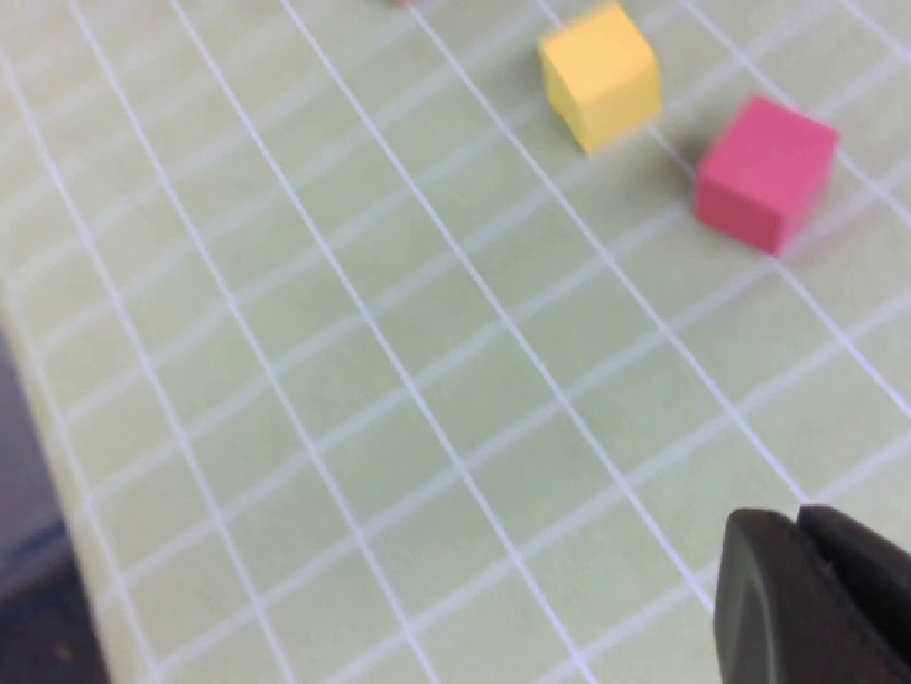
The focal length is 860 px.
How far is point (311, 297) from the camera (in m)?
0.370
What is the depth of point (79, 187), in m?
0.424
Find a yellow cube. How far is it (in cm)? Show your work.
Pixel: (601, 74)
Edges: (551, 104), (652, 50)
Size in the image = √((652 − 551)² + (104 − 50)²) = 115 px
Physical size ≈ 4.9 cm
Depth = focal length × physical size / size in the image = 860 × 4.9 / 115 = 36.6 cm
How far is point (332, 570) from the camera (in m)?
0.326
